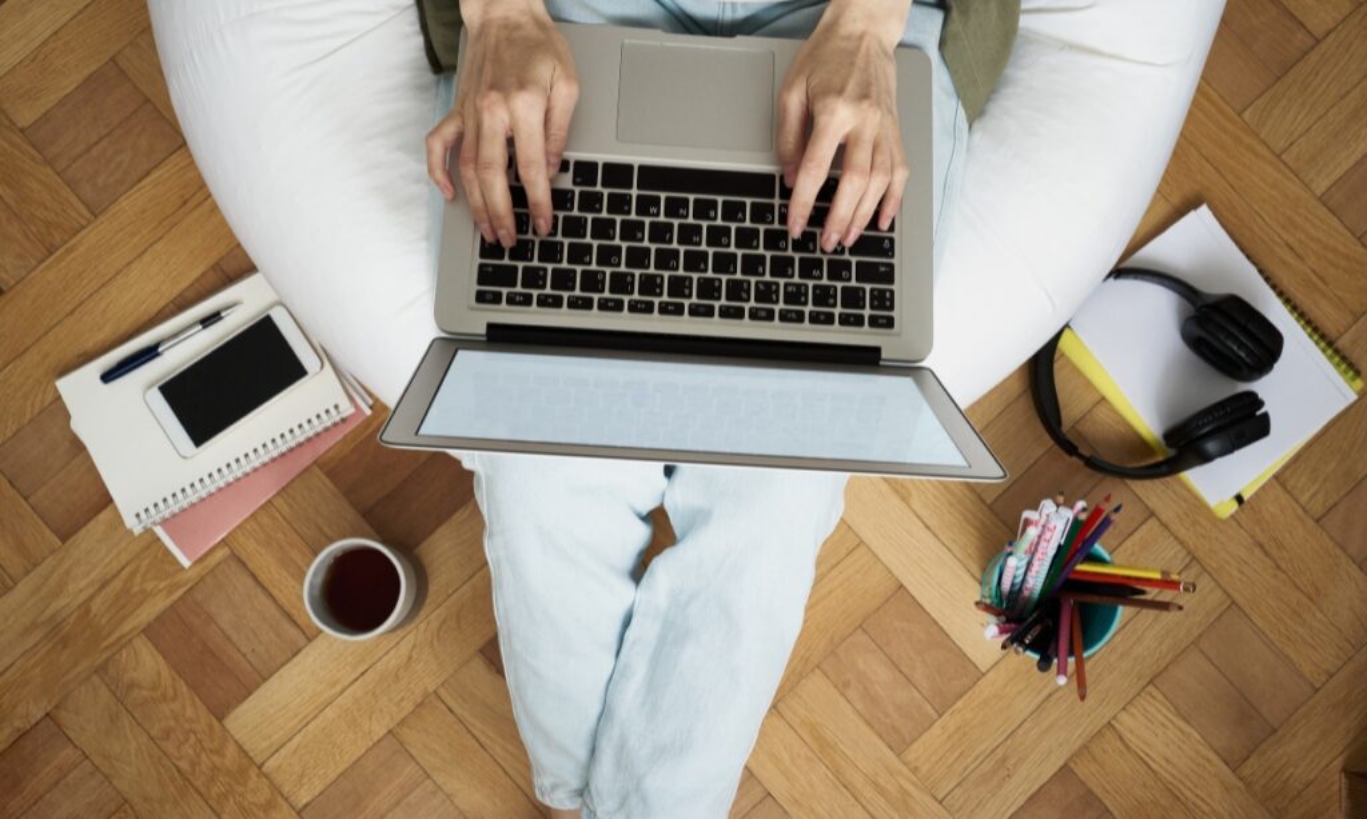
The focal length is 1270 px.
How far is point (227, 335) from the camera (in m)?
1.095
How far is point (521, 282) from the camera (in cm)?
81.9
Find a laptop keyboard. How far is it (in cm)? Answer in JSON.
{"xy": [688, 250], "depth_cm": 82.4}
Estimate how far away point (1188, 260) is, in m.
1.108
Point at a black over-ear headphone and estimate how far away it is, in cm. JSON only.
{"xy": [1219, 350], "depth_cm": 103.5}
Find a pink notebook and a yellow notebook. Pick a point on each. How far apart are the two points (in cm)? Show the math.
Pink notebook: at (244, 495), depth ≈ 110.1 cm
Yellow notebook: at (1183, 382), depth ≈ 108.2 cm
Difference in the image plane ≈ 81.1 cm
Depth difference = 110.1 - 108.2 = 1.9 cm
Straight-line distance = √(difference in the image plane² + depth difference²) = √(81.1² + 1.9²) = 81.1 cm
